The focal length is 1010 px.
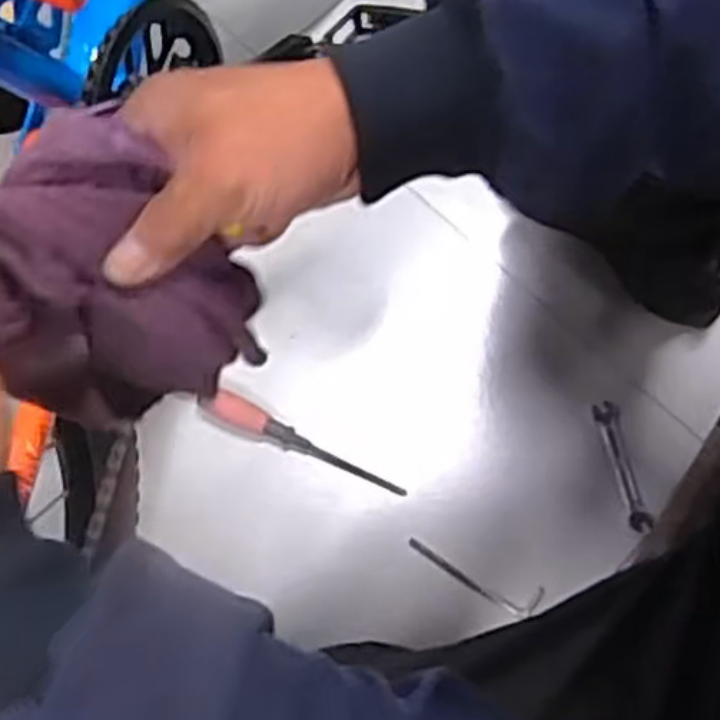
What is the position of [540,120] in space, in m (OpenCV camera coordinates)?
(0.074, -0.098, 0.409)

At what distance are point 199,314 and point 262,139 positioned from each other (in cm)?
8.2

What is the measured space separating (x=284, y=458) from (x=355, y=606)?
141 millimetres

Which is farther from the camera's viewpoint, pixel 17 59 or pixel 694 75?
pixel 17 59

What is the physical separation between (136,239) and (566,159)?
0.588 feet

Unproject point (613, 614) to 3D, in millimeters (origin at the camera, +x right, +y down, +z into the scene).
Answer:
(115, 115, 468)

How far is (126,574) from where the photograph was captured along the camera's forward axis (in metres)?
0.327

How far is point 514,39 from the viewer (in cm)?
39.3

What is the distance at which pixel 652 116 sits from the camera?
40.9 centimetres

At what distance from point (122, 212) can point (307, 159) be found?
0.076 meters

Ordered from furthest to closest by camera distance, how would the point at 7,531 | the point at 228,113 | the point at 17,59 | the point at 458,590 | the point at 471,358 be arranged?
the point at 471,358
the point at 458,590
the point at 17,59
the point at 228,113
the point at 7,531

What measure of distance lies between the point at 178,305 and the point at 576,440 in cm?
58.4

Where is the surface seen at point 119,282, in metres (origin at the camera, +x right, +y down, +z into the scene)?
(-0.096, -0.031, 0.404)

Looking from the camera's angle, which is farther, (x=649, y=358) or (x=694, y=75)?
(x=649, y=358)

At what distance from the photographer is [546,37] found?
1.291 ft

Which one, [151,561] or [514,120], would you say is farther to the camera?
[514,120]

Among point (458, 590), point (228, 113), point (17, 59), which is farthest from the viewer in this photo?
point (458, 590)

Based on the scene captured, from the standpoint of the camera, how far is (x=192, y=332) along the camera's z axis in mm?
437

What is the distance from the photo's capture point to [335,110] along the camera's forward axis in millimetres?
400

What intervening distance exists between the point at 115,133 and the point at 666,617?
12.40 inches

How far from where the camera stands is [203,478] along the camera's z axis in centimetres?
88.4

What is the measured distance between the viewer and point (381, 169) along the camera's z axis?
17.25 inches

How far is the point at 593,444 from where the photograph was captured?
928 millimetres
